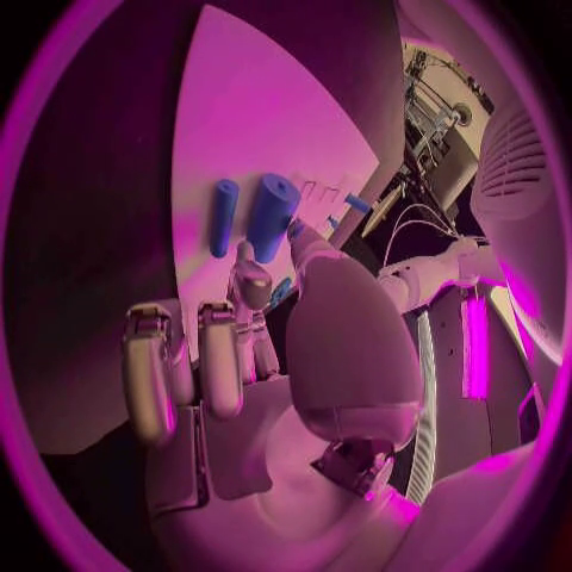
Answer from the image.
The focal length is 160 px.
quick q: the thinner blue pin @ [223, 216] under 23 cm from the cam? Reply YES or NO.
YES
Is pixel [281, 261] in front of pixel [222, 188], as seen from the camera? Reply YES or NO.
NO
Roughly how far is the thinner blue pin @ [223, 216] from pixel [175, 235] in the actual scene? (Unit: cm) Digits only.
3.6
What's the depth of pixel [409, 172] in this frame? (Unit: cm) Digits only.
55.3
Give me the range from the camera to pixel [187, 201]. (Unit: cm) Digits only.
8.5
